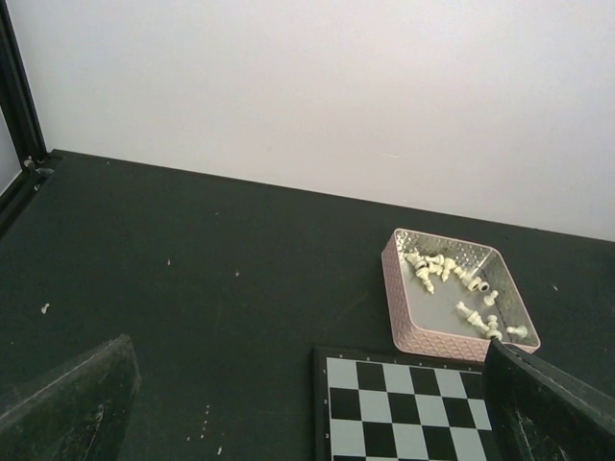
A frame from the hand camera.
- Please verify whether the lens is less than 80 cm from pixel x=21, y=340.
- Yes.
- How far into the scene is pixel x=104, y=77, counting from the camera?
- Roughly 52.1 cm.
- I want to know how far pixel x=251, y=199 is from the camera.
- Roughly 59.9 cm.
- Tell me how far it is between pixel x=405, y=71 and pixel x=304, y=228.
- Roughly 27.0 cm.
- If I'm looking through this camera, how far away is pixel x=564, y=129?
- Roughly 61.1 cm.
- Need depth of pixel x=316, y=232 from the camera.
- Roughly 57.8 cm.
